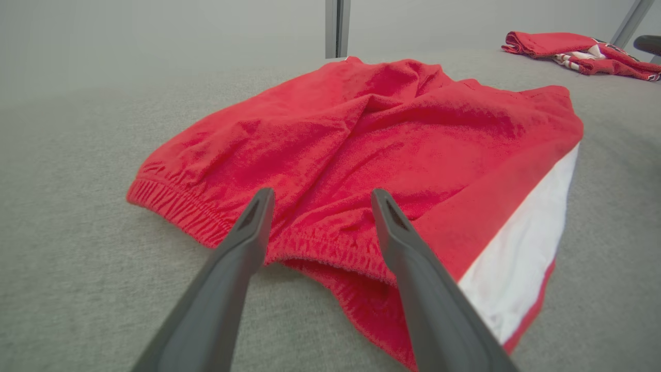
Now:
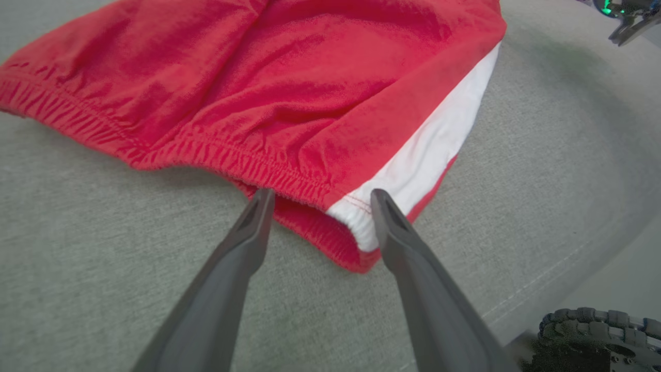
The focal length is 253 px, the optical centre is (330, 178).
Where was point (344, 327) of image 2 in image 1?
out of view
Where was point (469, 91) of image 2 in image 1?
[552, 193]
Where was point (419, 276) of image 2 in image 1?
on the gripper
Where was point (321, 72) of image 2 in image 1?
[402, 178]
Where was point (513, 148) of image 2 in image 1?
[609, 262]
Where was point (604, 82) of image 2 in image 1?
out of view
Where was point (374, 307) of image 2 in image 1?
out of view
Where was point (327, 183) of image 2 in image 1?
hidden
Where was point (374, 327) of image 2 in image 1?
out of view
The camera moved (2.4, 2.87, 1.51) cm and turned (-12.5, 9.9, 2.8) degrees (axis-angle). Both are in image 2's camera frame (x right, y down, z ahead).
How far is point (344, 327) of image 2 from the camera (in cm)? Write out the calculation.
In image 1: out of view, so can't triangulate
Depth by eye ≈ 11.7 cm
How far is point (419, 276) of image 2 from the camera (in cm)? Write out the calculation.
In image 1: it moves with the camera, so can't triangulate
Depth by eye ≈ 6.7 cm
